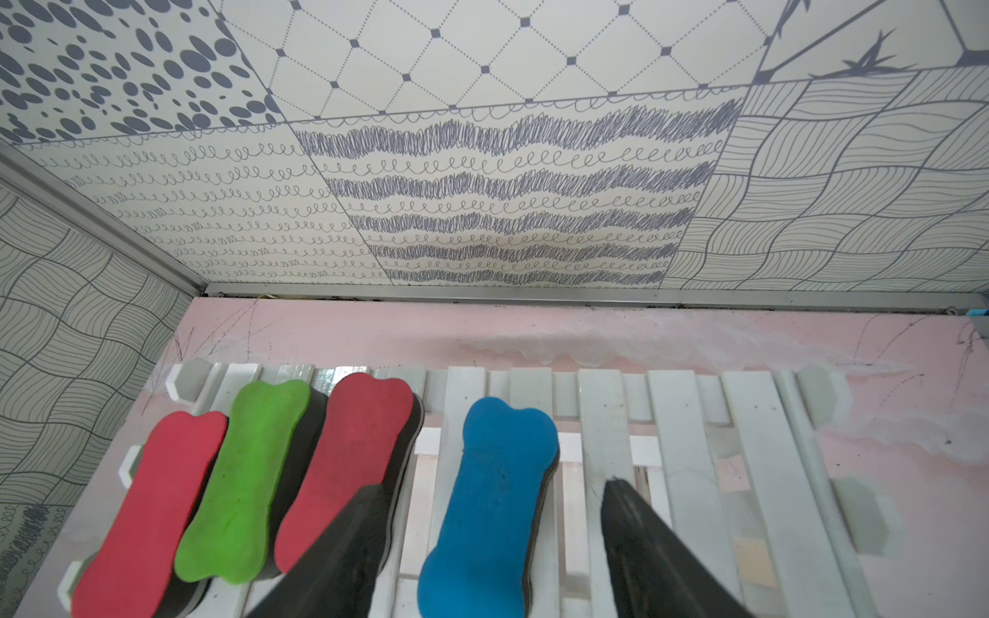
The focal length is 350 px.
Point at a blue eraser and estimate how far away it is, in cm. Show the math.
Location: (475, 569)
Edges: (449, 505), (538, 523)
Apparent span = √((538 - 449)² + (523 - 505)²) = 91 px
Real span ≈ 3.1 cm
Depth = focal length · real span / apparent span = 350 · 3.1 / 91 = 11.9 cm
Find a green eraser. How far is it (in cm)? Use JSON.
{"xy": [276, 415], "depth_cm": 15.0}
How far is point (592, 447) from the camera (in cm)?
14.5
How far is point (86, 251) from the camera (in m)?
0.50
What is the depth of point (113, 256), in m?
0.54
